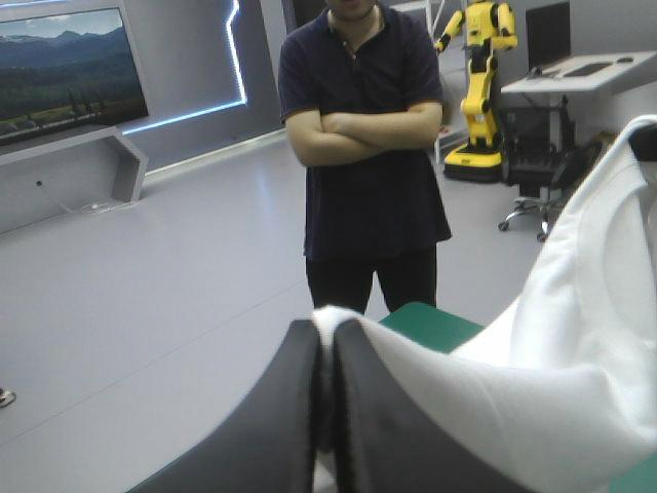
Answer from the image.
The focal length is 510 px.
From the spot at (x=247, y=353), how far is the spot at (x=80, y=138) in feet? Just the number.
9.7
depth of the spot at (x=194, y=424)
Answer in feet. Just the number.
6.7
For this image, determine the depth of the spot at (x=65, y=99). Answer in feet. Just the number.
14.3
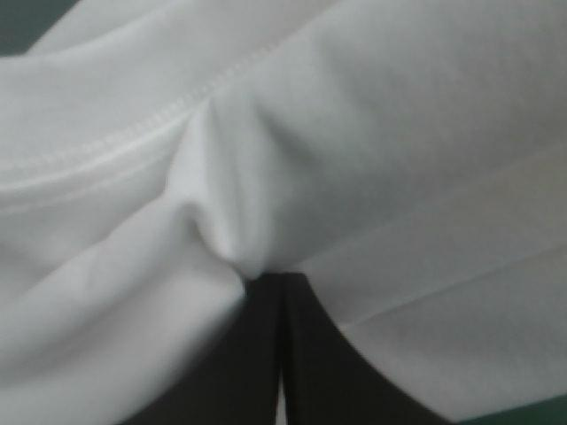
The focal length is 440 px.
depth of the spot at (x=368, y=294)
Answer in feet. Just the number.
0.4
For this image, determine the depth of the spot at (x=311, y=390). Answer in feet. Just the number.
0.2
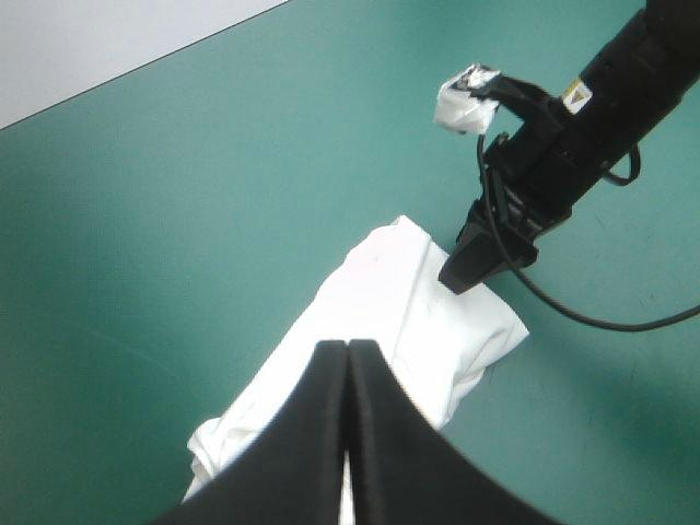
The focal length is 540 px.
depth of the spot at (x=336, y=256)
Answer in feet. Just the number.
1.6
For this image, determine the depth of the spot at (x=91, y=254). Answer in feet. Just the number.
1.6
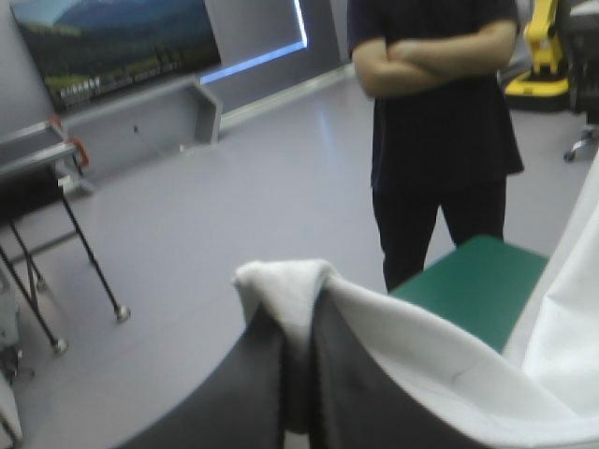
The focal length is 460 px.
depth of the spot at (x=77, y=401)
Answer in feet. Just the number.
7.0
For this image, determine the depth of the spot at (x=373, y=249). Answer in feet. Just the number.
8.5
